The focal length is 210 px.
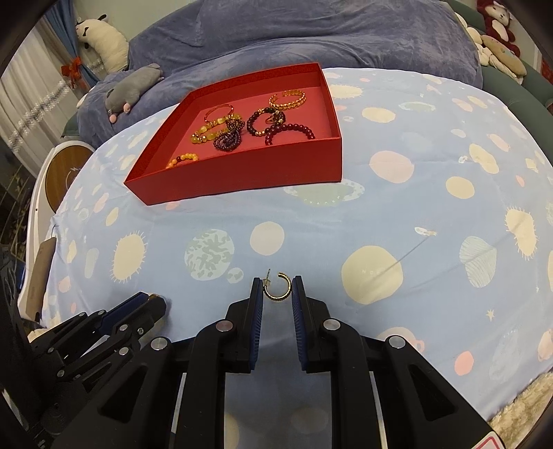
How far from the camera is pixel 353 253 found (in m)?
0.153

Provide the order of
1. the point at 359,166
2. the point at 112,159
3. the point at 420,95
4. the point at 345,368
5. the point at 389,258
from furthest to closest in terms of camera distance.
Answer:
1. the point at 112,159
2. the point at 420,95
3. the point at 359,166
4. the point at 389,258
5. the point at 345,368

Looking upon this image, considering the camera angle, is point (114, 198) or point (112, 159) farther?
point (112, 159)

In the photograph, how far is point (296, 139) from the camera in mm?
235

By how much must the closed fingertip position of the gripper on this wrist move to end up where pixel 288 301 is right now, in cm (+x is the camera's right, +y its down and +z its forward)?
(0.6, 1.2, 1.7)

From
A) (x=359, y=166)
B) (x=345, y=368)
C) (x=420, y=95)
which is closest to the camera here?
(x=345, y=368)

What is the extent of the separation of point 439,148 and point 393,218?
13.1 cm

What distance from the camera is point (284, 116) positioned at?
0.260 meters

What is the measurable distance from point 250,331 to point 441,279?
0.140m

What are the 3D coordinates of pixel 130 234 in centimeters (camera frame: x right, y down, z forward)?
(-18.6, 0.2, 22.5)

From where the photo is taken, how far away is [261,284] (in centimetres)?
11.5

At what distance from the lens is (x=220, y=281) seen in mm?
167

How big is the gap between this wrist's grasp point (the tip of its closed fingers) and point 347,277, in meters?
0.052

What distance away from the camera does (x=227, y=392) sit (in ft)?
0.391

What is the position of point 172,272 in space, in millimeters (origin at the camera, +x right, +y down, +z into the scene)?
(-99, 37, 182)

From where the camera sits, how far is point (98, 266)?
0.214 metres

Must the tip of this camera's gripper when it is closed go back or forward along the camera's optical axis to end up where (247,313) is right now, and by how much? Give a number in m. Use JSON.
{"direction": "back", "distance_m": 0.042}

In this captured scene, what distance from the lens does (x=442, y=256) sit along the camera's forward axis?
130 mm

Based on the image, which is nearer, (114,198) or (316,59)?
(114,198)

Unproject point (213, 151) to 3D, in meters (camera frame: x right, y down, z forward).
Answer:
(-0.085, -0.108, 0.263)

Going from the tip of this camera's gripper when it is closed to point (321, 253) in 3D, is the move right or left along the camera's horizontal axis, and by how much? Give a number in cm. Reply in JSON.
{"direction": "right", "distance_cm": 3.2}

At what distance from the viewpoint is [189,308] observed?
0.160 m

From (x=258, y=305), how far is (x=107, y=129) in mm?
1356

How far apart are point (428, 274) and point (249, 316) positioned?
13.0 cm

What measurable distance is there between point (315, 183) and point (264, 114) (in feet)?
0.548

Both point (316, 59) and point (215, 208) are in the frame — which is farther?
point (316, 59)

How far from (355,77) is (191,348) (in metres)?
0.458
